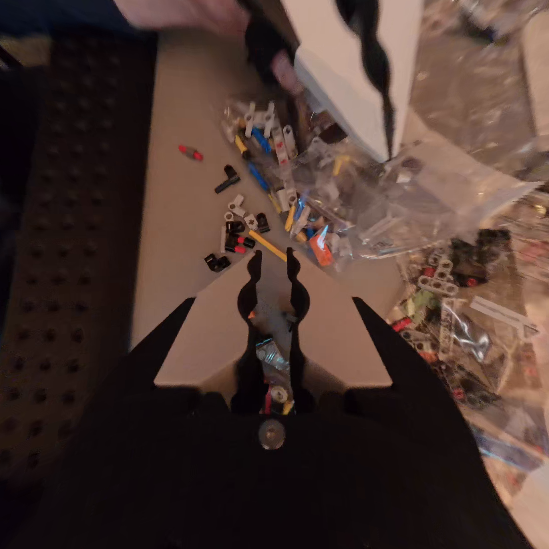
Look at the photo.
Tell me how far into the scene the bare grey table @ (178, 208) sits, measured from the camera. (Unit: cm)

20.4 cm

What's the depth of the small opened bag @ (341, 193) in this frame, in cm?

18.1 cm

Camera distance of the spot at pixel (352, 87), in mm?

104 mm

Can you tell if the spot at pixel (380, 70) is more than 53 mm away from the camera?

yes

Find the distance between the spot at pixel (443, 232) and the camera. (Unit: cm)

15.9 cm

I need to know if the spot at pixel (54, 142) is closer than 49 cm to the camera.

yes

